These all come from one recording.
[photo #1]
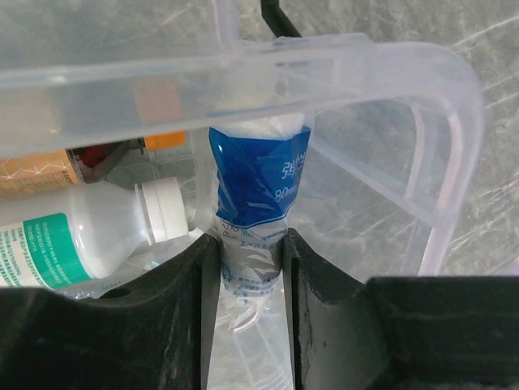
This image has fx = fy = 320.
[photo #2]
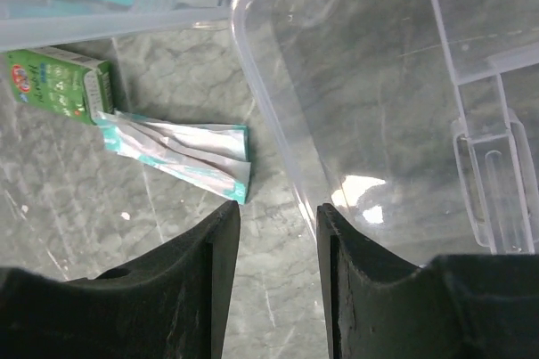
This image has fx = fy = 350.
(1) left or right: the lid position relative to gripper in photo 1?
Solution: left
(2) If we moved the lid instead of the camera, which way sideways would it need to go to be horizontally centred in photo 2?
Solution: left
